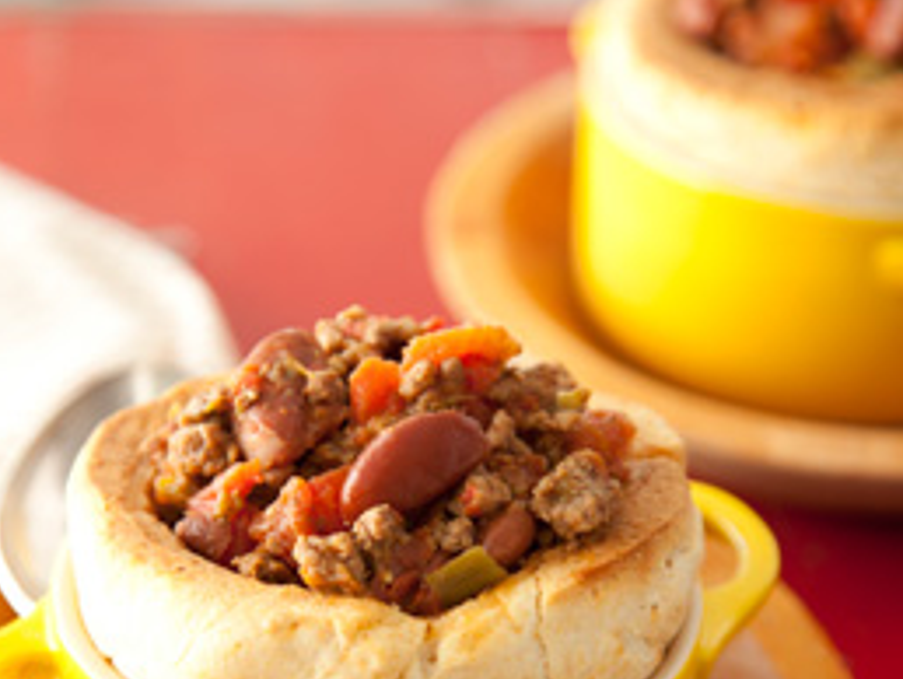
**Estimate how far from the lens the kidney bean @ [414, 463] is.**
approximately 463 mm

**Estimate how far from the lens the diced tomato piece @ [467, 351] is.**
approximately 484 mm

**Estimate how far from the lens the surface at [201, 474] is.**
approximately 478 mm

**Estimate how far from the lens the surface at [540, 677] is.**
approximately 453 mm

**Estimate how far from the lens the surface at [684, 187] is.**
approximately 619 mm

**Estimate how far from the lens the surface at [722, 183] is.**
approximately 613 mm

